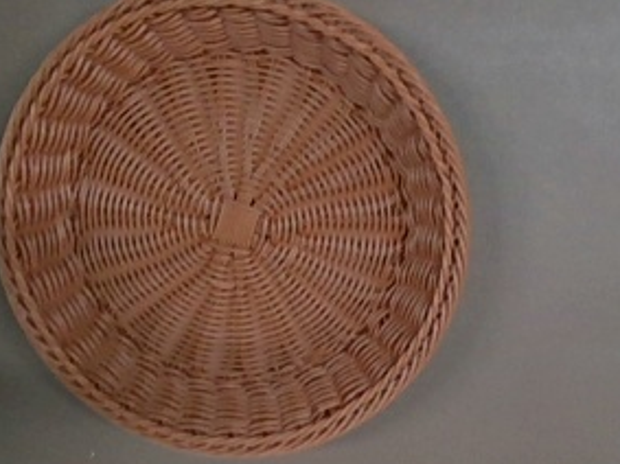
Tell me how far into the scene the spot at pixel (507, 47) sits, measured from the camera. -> 56.6 centimeters
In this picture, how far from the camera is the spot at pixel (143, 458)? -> 60.7 centimeters
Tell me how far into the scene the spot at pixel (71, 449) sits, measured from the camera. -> 60.8 centimeters
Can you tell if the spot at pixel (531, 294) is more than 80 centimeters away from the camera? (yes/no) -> no
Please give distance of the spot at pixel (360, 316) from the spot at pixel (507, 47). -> 19.9 centimeters
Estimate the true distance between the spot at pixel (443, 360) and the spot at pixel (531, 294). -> 7.6 centimeters
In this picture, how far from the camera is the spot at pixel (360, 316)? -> 57.5 centimeters
